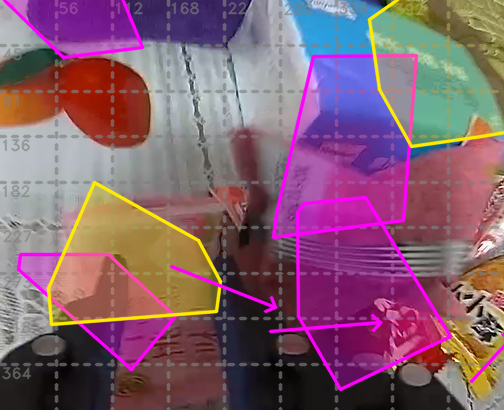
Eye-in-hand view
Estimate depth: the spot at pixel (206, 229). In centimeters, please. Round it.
Around 13 centimeters.

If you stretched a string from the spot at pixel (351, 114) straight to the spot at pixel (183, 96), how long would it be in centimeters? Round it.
Around 8 centimeters.

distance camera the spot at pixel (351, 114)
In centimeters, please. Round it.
Around 15 centimeters.

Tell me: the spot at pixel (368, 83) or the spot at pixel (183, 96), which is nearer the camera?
The spot at pixel (368, 83).

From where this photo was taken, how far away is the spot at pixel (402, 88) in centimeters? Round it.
Around 16 centimeters.

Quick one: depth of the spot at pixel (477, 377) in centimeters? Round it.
Around 17 centimeters.

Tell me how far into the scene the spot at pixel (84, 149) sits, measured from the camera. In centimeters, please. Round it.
Around 15 centimeters.

